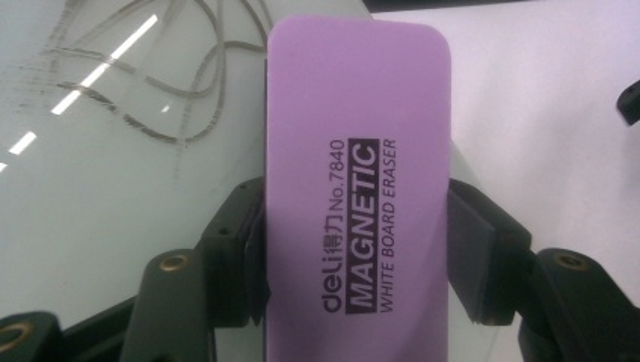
Q1. How far does the camera sit from pixel (264,223)?
[a] 17 cm
[b] 8 cm
A1. b

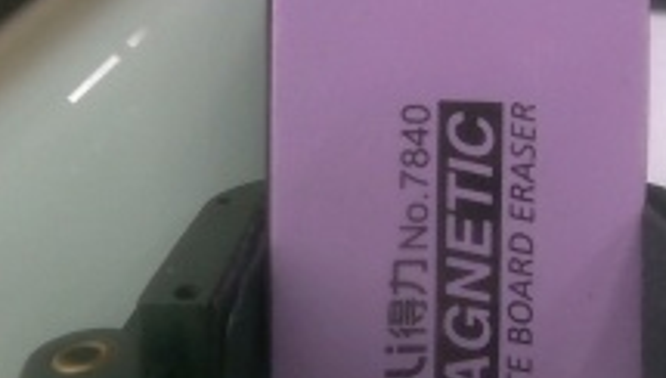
Q2. How far does the camera sit from pixel (590,122)?
[a] 15 cm
[b] 8 cm
[c] 51 cm
[d] 27 cm
A2. b

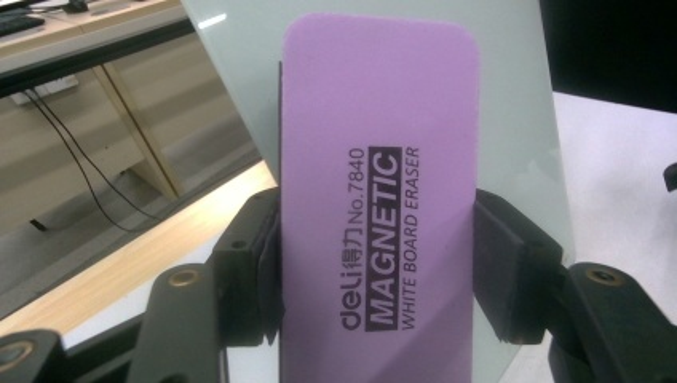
Q3. How far does the camera sit from pixel (494,163)?
[a] 96 cm
[b] 21 cm
[c] 45 cm
A3. b

